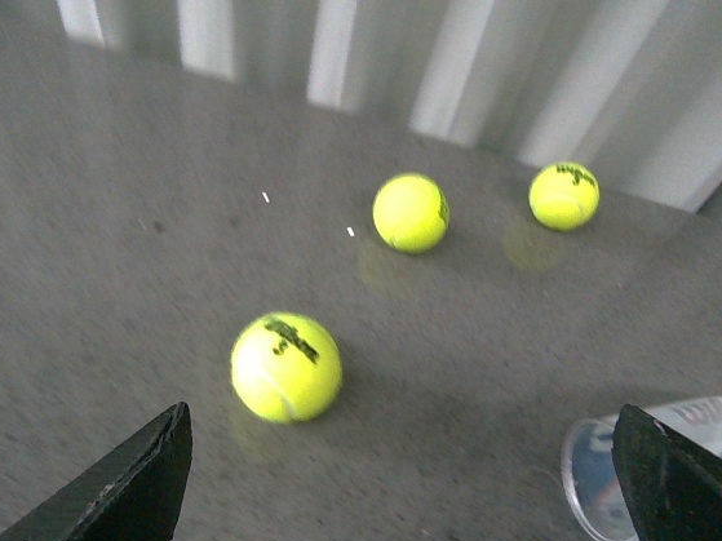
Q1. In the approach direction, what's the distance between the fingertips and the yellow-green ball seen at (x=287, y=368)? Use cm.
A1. 16.7 cm

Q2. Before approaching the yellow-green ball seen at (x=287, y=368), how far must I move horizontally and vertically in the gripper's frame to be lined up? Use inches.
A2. 1.8 in left and 4.2 in down

